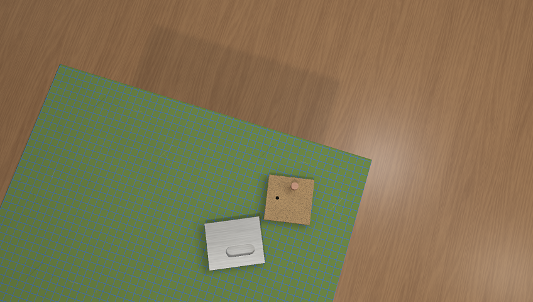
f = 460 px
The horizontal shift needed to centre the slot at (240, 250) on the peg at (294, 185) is 126 millimeters.
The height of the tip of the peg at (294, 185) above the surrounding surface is 12 millimeters.
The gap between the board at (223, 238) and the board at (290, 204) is 6 millimeters.
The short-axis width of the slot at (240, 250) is 16 millimeters.
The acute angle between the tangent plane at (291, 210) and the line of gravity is 90 degrees.
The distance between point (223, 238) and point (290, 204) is 114 millimeters.
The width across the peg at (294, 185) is 11 millimeters.
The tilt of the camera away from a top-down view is 10 degrees.
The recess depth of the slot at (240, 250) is 7 millimeters.
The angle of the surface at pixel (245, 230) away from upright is 90 degrees.
